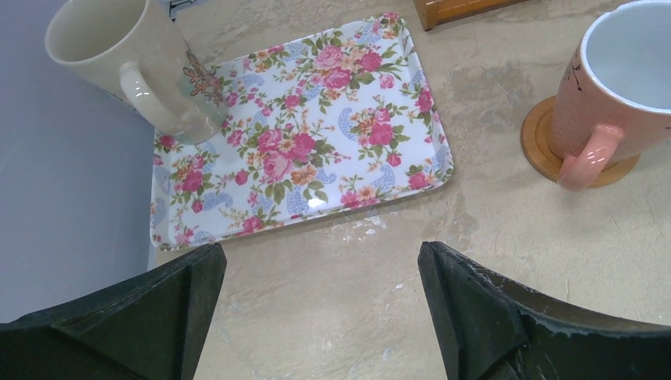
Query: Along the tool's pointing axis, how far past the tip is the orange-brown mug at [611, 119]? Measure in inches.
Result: 3.4 in or so.
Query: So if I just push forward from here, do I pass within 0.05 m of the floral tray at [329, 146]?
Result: No.
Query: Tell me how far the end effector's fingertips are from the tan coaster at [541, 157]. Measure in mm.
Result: Around 233 mm, I'd say.
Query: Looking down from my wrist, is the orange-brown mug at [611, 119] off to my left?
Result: No.
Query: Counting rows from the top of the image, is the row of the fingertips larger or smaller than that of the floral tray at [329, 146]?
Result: The row number is larger for the fingertips.
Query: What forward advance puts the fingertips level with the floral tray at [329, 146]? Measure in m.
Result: Still 0.182 m.
